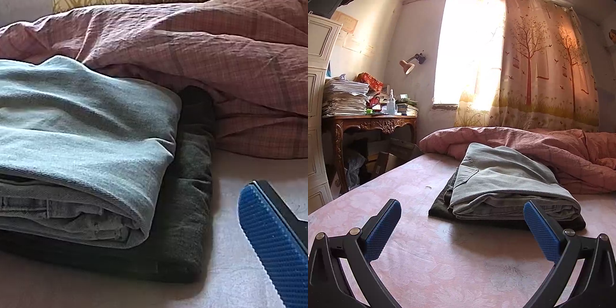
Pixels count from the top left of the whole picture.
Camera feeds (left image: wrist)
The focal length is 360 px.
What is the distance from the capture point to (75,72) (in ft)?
1.35

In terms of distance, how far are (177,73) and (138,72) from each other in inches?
2.17

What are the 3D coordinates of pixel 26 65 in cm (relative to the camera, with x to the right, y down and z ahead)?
(-17.2, -11.7, 45.0)

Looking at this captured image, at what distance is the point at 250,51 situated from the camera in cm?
39.2

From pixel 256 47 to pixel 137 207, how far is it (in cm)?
25.9

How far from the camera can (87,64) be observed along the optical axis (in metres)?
0.48

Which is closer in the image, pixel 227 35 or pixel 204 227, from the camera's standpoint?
pixel 204 227

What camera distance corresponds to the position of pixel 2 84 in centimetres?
40.0

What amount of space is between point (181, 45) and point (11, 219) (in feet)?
0.90

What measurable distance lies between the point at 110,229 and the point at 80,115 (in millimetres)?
164

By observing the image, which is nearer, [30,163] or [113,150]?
[30,163]

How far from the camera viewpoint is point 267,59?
385mm

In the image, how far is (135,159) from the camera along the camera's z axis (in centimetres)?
28.3

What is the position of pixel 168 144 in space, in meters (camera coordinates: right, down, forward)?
(0.014, -0.009, 0.343)

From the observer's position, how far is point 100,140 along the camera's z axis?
330 millimetres

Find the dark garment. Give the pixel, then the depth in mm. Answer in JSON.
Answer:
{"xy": [183, 221], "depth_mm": 275}

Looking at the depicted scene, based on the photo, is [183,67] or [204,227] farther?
[183,67]

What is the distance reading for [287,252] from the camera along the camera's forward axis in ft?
0.29
